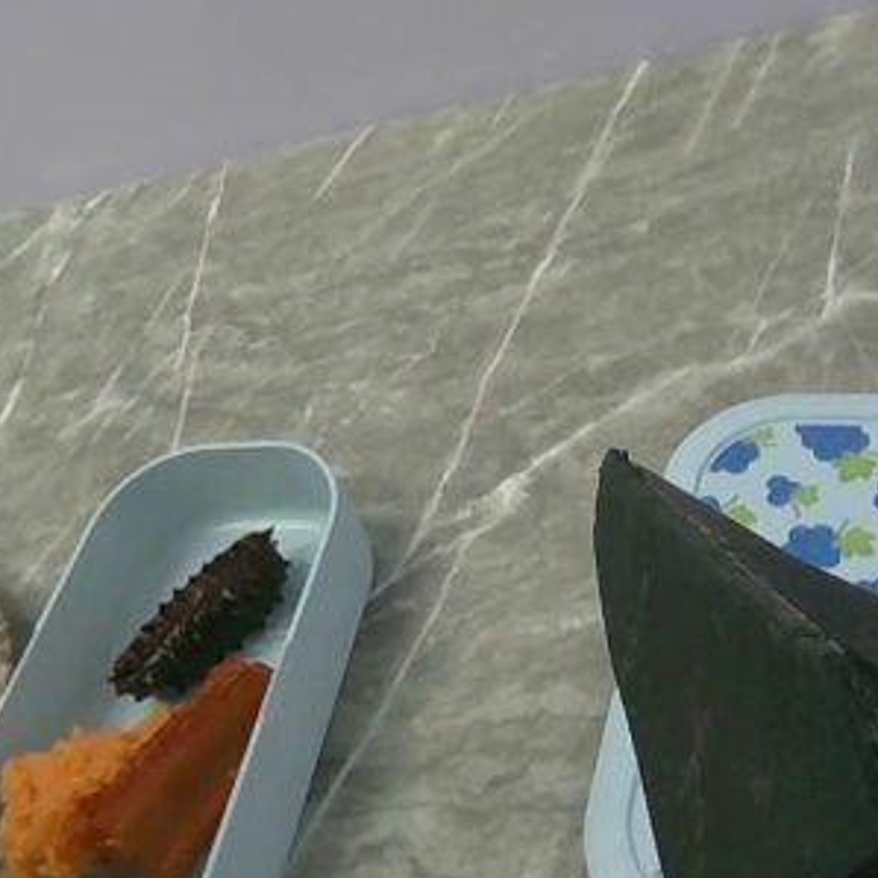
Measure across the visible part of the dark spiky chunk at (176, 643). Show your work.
Physical size ≈ 7.1 cm
Edge pixels: (117, 693), (282, 556)
Size in pixels = √((282 - 117)² + (693 - 556)²) = 214 px
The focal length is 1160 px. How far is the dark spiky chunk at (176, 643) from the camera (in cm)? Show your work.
Distance = focal length × physical size / size in pixels = 1160 × 7.1 / 214 = 38.5 cm
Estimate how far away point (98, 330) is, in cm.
60.1
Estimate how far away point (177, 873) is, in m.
0.33
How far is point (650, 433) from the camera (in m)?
0.40
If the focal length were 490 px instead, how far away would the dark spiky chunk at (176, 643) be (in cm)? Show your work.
Distance = focal length × physical size / size in pixels = 490 × 7.1 / 214 = 16.3 cm
